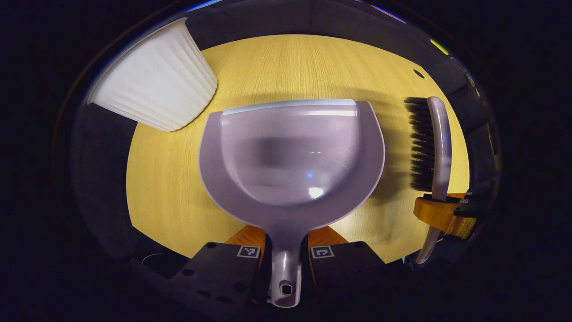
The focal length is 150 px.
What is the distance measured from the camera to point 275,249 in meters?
0.09

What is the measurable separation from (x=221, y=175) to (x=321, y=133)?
0.339ft

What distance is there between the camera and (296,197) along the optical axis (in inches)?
4.91

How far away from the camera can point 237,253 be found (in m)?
0.07

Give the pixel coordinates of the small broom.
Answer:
(436, 143)

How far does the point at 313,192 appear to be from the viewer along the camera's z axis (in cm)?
12.4

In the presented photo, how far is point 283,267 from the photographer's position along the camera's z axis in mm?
87

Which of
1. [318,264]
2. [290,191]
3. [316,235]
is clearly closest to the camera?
[318,264]

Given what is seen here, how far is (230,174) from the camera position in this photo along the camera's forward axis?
131 millimetres

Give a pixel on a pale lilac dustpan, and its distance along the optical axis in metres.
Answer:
(292, 157), 0.129 metres

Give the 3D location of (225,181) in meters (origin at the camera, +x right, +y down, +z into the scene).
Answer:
(-0.056, 0.020, 0.124)

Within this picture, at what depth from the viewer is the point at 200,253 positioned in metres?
0.06

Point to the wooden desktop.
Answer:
(286, 62)

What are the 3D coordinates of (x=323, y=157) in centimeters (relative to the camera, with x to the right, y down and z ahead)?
(3.4, -0.6, 12.6)

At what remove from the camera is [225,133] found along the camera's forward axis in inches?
5.20

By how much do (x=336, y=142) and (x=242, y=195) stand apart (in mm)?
103

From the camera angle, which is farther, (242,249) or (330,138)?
(330,138)

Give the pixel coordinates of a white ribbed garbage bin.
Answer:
(156, 81)

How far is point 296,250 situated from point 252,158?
100 millimetres

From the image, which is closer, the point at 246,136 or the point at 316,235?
the point at 316,235

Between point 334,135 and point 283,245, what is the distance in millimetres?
116
